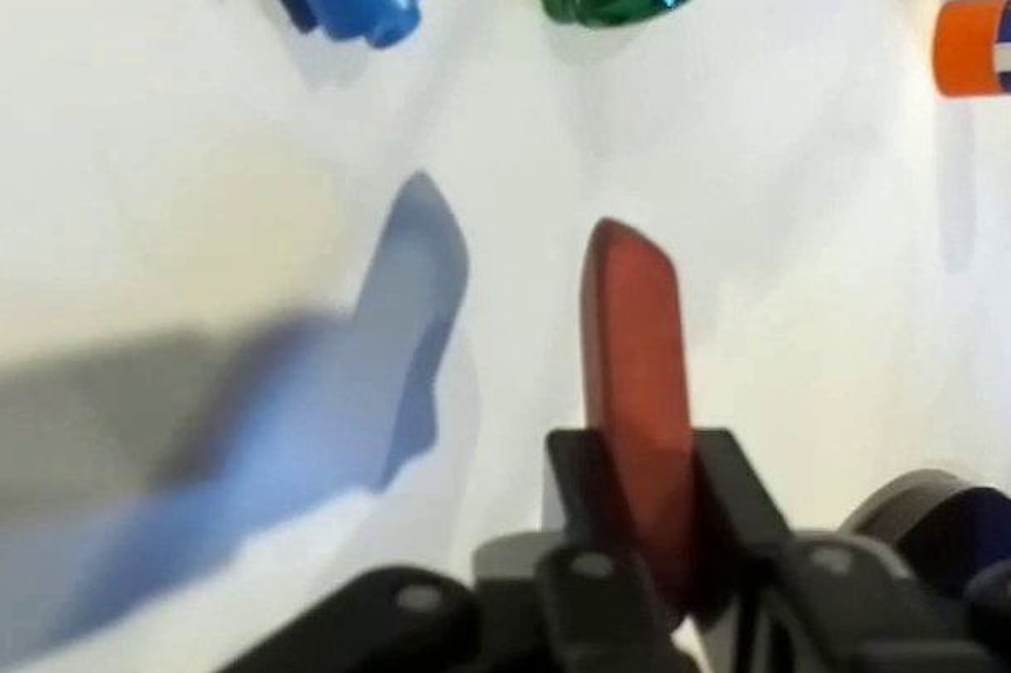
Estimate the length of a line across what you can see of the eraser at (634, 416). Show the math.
True size ≈ 1.3 cm
Edge pixels: (587, 421), (688, 411)
Apparent size = √((688 − 587)² + (421 − 411)²) = 101 px
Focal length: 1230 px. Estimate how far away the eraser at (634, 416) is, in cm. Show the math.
Depth = focal length × true size ÷ apparent size = 1230 × 1.3 ÷ 101 = 15.8 cm
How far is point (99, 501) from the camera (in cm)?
16.6
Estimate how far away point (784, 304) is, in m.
0.30
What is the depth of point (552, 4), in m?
0.22
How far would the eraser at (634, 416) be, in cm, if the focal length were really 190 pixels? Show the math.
Depth = focal length × true size ÷ apparent size = 190 × 1.3 ÷ 101 = 2.4 cm
